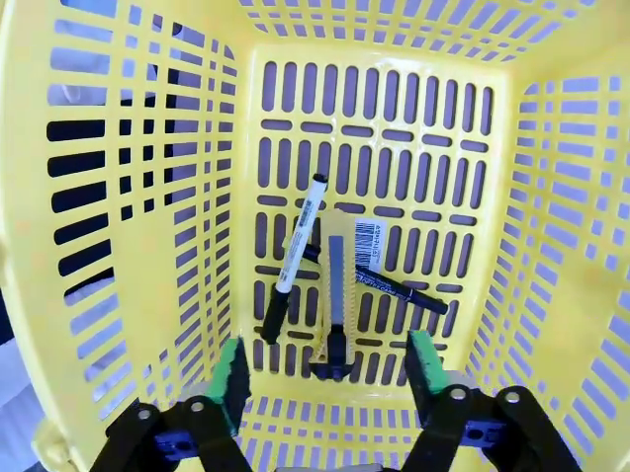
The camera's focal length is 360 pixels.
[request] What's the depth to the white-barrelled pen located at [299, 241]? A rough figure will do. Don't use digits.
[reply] Two hundred thirty-four millimetres
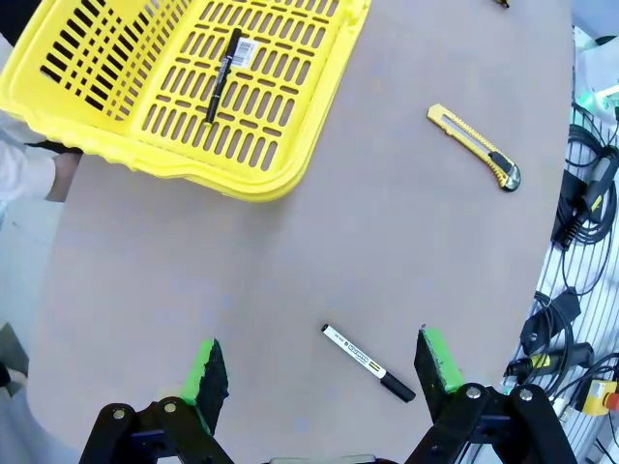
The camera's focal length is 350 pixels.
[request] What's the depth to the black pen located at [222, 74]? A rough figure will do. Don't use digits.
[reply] Three hundred fifty-eight millimetres
